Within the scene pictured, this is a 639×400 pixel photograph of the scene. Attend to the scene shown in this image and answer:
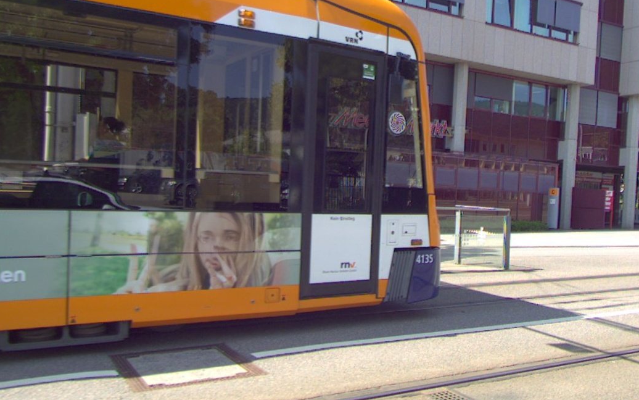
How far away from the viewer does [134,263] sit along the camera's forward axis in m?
4.62

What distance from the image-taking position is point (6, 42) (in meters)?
4.23

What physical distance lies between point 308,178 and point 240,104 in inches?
87.6

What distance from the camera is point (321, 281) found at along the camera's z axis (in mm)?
5495

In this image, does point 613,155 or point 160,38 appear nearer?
point 160,38

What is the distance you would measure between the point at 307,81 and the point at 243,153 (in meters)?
2.11

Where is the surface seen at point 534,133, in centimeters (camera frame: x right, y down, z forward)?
(1098, -328, 3086)

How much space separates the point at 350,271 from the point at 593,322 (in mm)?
2646

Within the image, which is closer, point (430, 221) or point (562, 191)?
point (430, 221)

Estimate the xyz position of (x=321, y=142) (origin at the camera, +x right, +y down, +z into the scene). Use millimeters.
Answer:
(15, -494, 5476)

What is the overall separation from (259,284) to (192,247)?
659mm

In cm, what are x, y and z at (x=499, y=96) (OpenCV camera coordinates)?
(894, -494, 3011)

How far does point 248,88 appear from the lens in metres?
7.27

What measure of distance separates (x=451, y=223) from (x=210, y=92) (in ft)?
9.49

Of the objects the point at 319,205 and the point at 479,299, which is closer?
the point at 319,205

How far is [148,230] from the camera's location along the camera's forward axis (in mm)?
4672

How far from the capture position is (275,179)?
6.47m

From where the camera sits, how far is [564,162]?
30861mm

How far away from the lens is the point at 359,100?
7247 mm

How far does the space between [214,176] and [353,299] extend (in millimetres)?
1770

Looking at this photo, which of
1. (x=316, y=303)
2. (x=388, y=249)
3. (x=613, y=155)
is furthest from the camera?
(x=613, y=155)

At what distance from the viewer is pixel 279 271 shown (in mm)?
5290

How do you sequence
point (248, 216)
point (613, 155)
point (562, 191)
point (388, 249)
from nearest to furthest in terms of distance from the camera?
point (248, 216) < point (388, 249) < point (562, 191) < point (613, 155)
